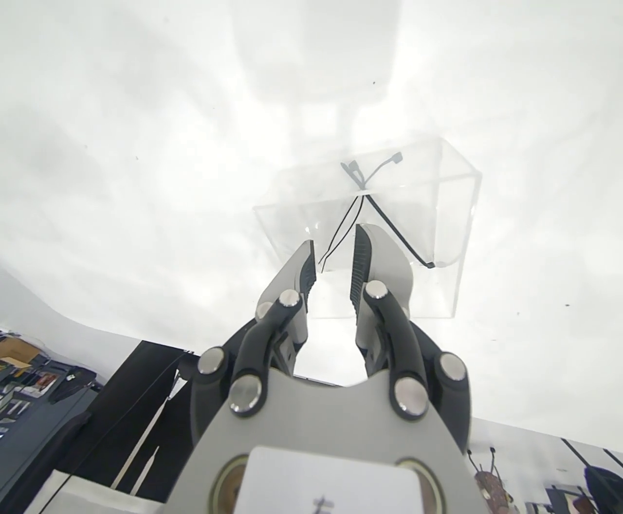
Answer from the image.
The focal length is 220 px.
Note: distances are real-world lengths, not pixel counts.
> Can you measure point [377, 288] to point [474, 34]?
around 104 mm
> Which one is closer to the lens, point [474, 34] or point [553, 346], in this image?
point [474, 34]
> point [454, 365] or point [521, 128] nearer to camera
point [454, 365]
> Point [377, 288] and point [510, 485]: which one is nearer to the camera?
point [377, 288]
> Judging from the image, how far is point [510, 485] from point [454, 365]?
around 5502 mm
> Please tell me the depth of point [268, 325] as seen from the camera.
around 74 mm
> How much distance lies between point [553, 346] and point [521, 128], point to point?
around 219 mm
